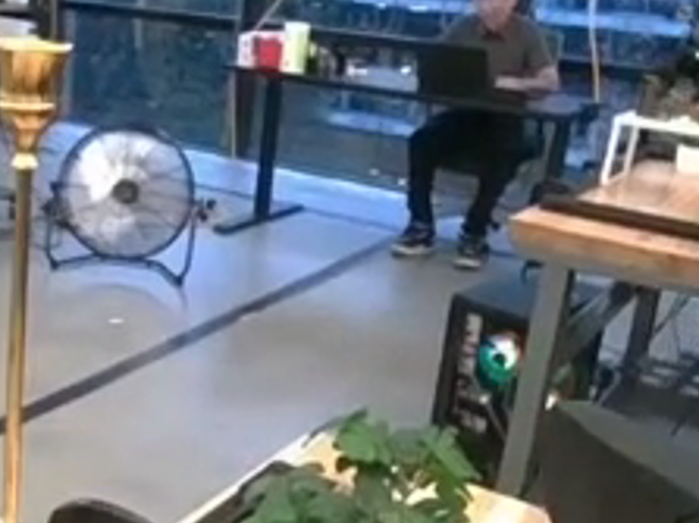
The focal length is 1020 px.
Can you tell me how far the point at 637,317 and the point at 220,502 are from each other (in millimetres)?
2451

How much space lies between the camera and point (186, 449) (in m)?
2.750

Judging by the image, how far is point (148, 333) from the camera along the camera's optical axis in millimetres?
3506

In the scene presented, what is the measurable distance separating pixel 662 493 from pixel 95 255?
4.213m

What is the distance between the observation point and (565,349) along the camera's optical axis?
82.72 inches

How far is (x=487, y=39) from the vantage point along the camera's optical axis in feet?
14.871

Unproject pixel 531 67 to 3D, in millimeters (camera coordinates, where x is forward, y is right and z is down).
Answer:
(4440, 730, -809)

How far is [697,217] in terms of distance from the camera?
2.031 metres

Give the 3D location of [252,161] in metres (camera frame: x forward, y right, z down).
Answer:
(5.167, -0.510, -0.508)

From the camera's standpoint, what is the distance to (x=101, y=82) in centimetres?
544.5

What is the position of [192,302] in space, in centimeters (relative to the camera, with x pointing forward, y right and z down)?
(382.7, -60.5, 15.5)

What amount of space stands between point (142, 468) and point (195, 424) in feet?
1.019

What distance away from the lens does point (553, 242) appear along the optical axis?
195.0 centimetres

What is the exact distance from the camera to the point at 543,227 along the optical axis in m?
1.958

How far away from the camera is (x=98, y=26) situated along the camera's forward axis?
538.5cm
